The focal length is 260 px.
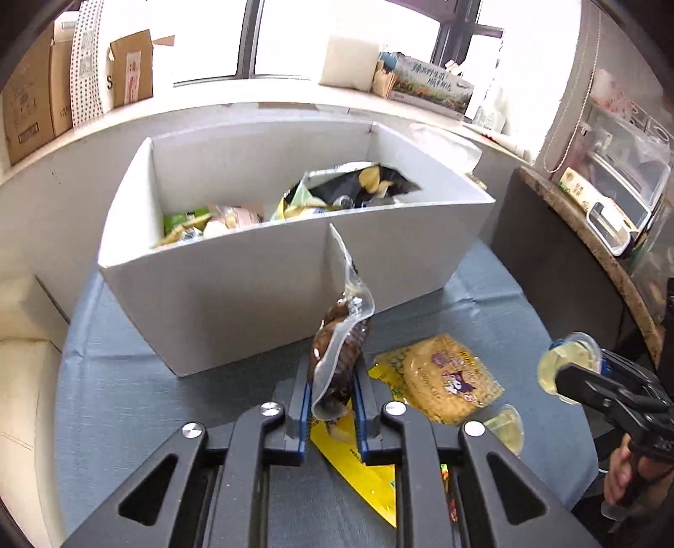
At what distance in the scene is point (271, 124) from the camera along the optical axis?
0.240 meters

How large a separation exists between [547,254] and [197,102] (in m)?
1.319

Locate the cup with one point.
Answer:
(566, 358)

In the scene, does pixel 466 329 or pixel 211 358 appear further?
pixel 466 329

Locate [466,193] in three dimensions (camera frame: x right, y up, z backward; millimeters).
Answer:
(130, 96, -215)

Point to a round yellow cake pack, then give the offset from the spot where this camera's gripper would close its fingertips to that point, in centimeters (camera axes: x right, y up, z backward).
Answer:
(446, 379), offset (8.9, -3.3, -5.0)

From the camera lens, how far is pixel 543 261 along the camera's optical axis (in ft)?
2.951

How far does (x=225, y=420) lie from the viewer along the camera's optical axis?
15.5 centimetres

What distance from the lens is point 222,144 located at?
23.1 cm

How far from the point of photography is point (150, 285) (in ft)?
0.321

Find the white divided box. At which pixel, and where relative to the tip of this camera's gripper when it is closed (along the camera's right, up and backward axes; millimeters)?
(236,287), offset (-49, 37, 3)

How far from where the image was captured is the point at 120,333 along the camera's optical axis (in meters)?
0.174

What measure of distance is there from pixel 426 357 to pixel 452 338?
0.062m

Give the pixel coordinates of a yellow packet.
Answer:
(355,460)

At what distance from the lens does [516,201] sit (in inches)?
22.60

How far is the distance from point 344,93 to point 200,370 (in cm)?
60.7

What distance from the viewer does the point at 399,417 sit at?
7.5cm

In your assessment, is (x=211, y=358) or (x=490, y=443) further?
(x=211, y=358)

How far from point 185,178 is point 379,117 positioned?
0.312 m

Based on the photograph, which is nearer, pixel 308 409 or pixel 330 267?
pixel 308 409

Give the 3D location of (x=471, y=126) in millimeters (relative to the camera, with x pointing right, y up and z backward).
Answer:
(391, 466, -541)
